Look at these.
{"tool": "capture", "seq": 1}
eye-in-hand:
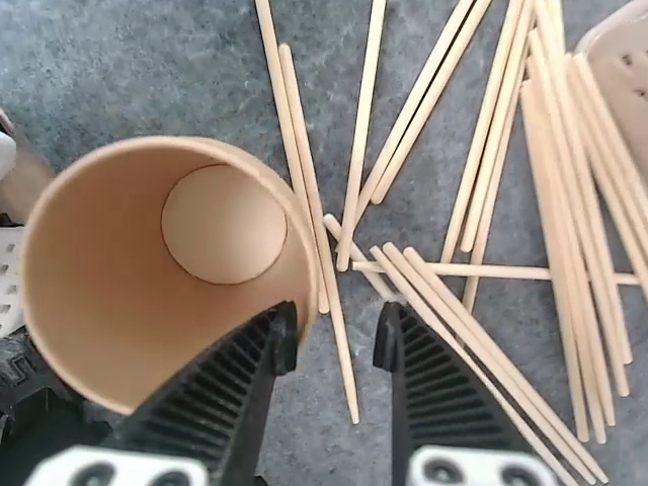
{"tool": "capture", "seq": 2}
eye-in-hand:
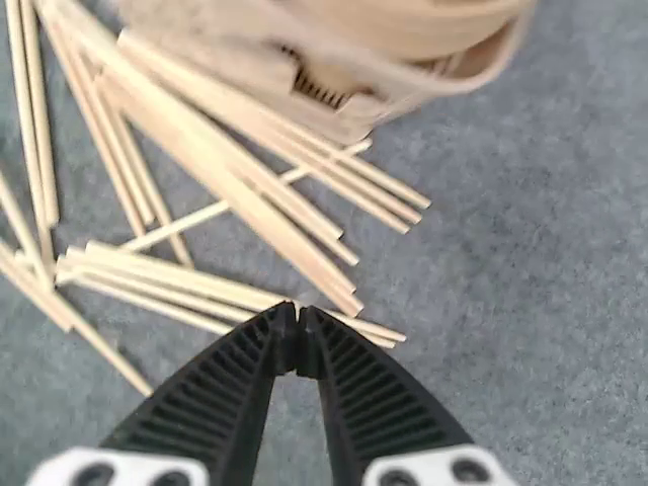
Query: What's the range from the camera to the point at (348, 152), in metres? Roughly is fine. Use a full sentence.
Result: The point at (348, 152) sits 0.27 m from the camera.
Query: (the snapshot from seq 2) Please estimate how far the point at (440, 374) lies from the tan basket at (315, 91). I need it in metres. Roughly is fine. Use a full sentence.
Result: The distance separating the point at (440, 374) and the tan basket at (315, 91) is roughly 0.20 m.
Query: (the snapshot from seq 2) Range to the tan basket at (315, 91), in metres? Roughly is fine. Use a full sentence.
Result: Looking through the camera, the tan basket at (315, 91) is about 0.20 m away.
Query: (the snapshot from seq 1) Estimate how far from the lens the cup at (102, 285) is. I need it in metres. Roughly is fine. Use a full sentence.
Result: From where the picture was taken, the cup at (102, 285) is about 0.15 m away.
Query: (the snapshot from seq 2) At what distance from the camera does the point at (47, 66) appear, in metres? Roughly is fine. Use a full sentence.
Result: The range from the camera to the point at (47, 66) is 0.24 m.
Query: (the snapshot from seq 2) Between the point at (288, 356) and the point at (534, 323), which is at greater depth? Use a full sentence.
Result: Of the point at (288, 356) and the point at (534, 323), the more remote from the camera is the point at (534, 323).
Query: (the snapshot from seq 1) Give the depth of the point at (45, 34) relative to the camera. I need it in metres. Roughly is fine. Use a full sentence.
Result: The point at (45, 34) is at a depth of 0.20 m.
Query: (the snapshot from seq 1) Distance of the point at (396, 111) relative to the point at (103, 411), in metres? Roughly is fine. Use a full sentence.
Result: The point at (103, 411) and the point at (396, 111) are 0.21 m apart.
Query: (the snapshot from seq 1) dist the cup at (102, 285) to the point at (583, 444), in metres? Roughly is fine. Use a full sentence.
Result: The cup at (102, 285) and the point at (583, 444) sit about 0.26 m from each other.
